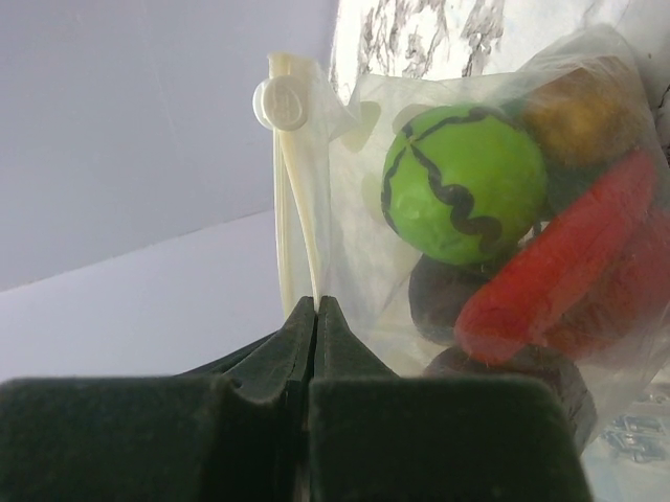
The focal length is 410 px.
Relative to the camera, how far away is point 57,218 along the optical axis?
645mm

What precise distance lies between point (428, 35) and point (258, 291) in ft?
1.861

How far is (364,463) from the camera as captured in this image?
0.030 meters

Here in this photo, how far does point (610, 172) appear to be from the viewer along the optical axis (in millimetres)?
180

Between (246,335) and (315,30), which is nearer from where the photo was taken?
(315,30)

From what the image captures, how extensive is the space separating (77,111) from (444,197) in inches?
20.32

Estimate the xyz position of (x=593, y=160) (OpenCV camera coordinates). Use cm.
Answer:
(11.3, -4.1, 18.0)

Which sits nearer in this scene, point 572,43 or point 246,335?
point 572,43

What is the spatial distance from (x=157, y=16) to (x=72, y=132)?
0.196 metres

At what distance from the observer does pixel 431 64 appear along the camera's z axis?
14.79 inches

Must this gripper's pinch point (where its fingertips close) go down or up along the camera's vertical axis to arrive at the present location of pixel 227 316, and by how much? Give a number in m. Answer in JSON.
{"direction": "down", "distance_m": 0.100}

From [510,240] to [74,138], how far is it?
57.1 centimetres

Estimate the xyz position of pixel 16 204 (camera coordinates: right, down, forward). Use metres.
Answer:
(-0.466, -0.071, 0.589)

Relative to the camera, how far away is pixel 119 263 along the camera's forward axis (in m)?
0.794

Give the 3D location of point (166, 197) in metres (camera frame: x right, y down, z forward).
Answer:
(-0.298, -0.098, 0.715)

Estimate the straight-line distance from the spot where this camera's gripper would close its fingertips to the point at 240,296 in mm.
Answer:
676

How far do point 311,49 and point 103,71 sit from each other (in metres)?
0.267

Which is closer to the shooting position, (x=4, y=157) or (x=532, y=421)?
(x=532, y=421)

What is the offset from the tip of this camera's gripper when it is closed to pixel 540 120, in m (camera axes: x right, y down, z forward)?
(0.098, -0.080, 0.036)

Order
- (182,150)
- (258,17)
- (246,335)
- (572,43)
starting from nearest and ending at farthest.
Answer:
(572,43) < (258,17) < (182,150) < (246,335)

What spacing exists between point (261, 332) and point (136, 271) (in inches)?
10.68

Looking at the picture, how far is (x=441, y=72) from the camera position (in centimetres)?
36.6

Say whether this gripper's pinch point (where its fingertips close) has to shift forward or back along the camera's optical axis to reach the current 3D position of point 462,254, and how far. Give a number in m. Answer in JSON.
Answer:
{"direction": "forward", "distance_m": 0.039}

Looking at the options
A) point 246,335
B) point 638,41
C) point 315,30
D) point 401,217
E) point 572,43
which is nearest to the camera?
point 401,217

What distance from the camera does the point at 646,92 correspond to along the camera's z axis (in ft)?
0.708

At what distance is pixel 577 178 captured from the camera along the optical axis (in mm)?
181

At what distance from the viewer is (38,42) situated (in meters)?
0.421
